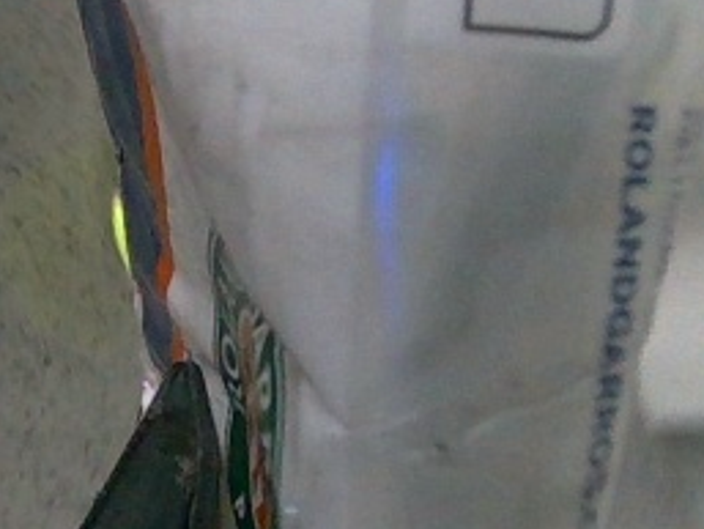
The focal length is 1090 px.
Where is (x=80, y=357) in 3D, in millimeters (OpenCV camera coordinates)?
(-77, 26, 305)

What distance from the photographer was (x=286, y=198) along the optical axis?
6.2 cm

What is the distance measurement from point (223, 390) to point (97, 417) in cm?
23.1

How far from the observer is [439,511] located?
0.063 m

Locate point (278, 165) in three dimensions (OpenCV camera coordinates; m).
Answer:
(-0.004, -0.006, 0.062)

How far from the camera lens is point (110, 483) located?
84mm

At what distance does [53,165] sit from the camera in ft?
1.006

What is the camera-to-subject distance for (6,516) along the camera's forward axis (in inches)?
11.06

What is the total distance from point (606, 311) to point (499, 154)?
0.035ft

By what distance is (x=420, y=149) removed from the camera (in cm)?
5.8

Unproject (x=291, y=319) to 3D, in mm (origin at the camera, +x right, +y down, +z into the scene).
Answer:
(-4, 3, 64)

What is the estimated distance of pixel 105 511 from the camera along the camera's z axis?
0.264 feet

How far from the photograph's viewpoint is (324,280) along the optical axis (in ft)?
0.204

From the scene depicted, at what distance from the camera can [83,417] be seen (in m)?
0.303
